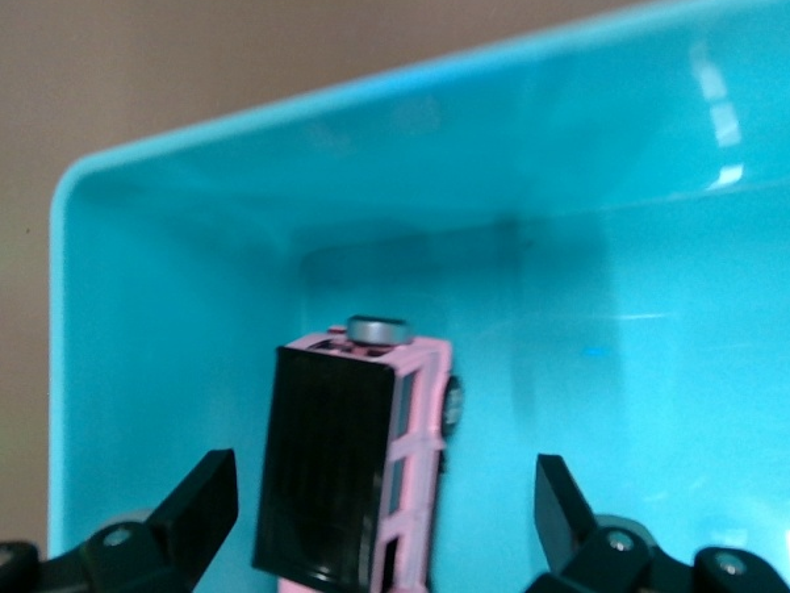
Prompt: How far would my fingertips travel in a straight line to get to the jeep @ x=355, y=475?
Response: Approximately 1.7 cm.

